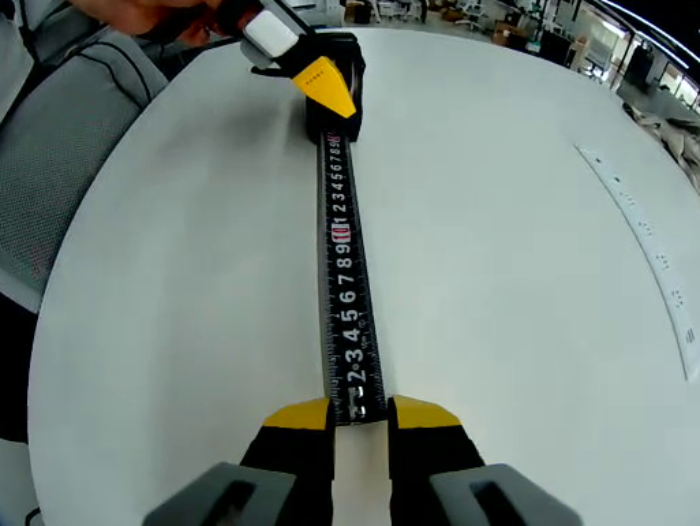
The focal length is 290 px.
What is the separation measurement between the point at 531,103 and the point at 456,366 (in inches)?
15.31

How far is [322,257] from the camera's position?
161 mm

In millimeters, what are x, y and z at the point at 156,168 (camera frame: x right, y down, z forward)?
(-189, -90, 224)

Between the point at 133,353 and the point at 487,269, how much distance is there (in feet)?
0.758

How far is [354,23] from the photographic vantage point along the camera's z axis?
299.6 centimetres

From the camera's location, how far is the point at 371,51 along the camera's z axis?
0.372 m

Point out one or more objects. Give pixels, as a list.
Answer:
- tape measure (339, 62)

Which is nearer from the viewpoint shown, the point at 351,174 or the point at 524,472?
the point at 524,472

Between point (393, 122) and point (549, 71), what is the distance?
1.793ft

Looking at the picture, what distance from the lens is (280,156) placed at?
222 millimetres

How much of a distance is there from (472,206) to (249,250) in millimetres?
158

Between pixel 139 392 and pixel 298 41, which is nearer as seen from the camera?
pixel 139 392

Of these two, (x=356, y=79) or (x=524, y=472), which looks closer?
(x=524, y=472)

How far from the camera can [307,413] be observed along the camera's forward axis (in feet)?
0.296

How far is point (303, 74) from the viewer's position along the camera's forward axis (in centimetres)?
16.0

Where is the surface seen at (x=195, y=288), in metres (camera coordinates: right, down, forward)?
(-0.096, 0.016, 0.161)

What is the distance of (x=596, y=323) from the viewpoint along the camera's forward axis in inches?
5.70

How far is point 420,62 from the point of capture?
0.353 meters
